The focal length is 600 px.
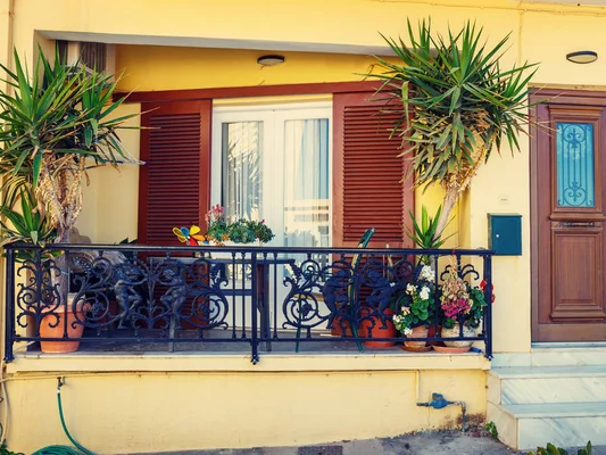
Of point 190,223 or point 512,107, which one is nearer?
point 512,107

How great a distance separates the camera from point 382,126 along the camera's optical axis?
6.08m

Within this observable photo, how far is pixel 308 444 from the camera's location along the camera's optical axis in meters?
4.97

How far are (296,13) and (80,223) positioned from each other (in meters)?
3.07

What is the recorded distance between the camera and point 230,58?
6498mm

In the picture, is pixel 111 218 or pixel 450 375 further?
pixel 111 218

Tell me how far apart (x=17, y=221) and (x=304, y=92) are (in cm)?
306

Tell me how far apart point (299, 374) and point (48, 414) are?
2057 millimetres

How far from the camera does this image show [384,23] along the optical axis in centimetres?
545

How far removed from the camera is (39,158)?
4.50m

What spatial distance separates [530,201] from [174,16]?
143 inches

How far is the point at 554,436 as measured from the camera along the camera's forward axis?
15.2 feet

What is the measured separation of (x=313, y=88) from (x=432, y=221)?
194 centimetres

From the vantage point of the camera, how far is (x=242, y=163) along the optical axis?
6615 millimetres

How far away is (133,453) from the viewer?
4.88 meters

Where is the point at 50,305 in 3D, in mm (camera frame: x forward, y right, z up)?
(4854, -2029, -626)

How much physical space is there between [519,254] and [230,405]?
282 centimetres

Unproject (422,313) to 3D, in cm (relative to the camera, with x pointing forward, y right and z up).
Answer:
(502, 99, -71)

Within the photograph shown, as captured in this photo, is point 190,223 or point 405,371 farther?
point 190,223

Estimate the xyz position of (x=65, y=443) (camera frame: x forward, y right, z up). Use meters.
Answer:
(4.86, -1.91, -1.73)

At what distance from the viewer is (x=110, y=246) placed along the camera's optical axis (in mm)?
4730
